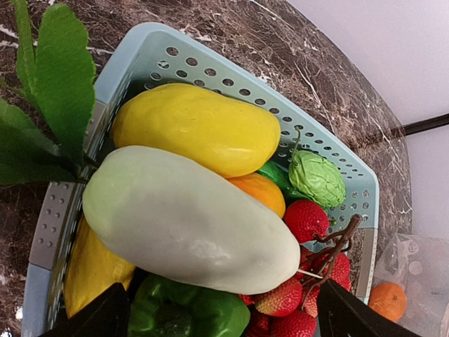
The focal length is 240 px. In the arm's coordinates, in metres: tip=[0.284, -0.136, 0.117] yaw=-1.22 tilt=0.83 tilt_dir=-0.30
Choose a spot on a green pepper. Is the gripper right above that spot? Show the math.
Green pepper: at (186, 316)
Going straight down, the gripper lands at: (210, 290)
Error right in the picture ≈ -0.002 m
Error up in the picture ≈ -0.022 m
Picture right, in the arm's axes = (cos(yaw), sin(yaw)) = (cos(-1.22), sin(-1.22)) = (0.344, -0.939)
Picture up, in the arm's axes = (-sin(yaw), cos(yaw)) = (0.939, 0.344)
Move = error right * picture right + error up * picture up = -0.002 * (0.344, -0.939) + (-0.022) * (0.939, 0.344) = (-0.021, -0.006) m
Target = tip + move = (0.284, -0.136) + (-0.021, -0.006) = (0.263, -0.142) m
Distance to move = sqrt((-0.021)^2 + (-0.006)^2) = 0.022 m
Lined up (within 0.02 m)? 0.022 >= 0.02, so no
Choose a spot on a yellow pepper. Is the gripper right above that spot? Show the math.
Yellow pepper: at (196, 137)
Going straight down, the gripper lands at: (210, 290)
Error right in the picture ≈ 0.005 m (measured parallel to the ground, though from here the point appears left of the landing spot)
Error up in the picture ≈ 0.081 m
Picture right, in the arm's axes = (cos(yaw), sin(yaw)) = (cos(-1.22), sin(-1.22)) = (0.344, -0.939)
Picture up, in the arm's axes = (-sin(yaw), cos(yaw)) = (0.939, 0.344)
Move = error right * picture right + error up * picture up = 0.005 * (0.344, -0.939) + 0.081 * (0.939, 0.344) = (0.078, 0.023) m
Target = tip + move = (0.284, -0.136) + (0.078, 0.023) = (0.362, -0.113) m
Distance to move = sqrt(0.078^2 + 0.023^2) = 0.081 m
Lined up (within 0.02 m)? 0.081 >= 0.02, so no
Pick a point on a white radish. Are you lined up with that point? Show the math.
White radish: at (189, 217)
Going straight down, the gripper lands at: (210, 290)
Error right in the picture ≈ -0.017 m
Error up in the picture ≈ 0.034 m
Picture right, in the arm's axes = (cos(yaw), sin(yaw)) = (cos(-1.22), sin(-1.22)) = (0.344, -0.939)
Picture up, in the arm's axes = (-sin(yaw), cos(yaw)) = (0.939, 0.344)
Move = error right * picture right + error up * picture up = -0.017 * (0.344, -0.939) + 0.034 * (0.939, 0.344) = (0.026, 0.028) m
Target = tip + move = (0.284, -0.136) + (0.026, 0.028) = (0.310, -0.108) m
Distance to move = sqrt(0.026^2 + 0.028^2) = 0.038 m
Lined up (within 0.02 m)? 0.038 >= 0.02, so no
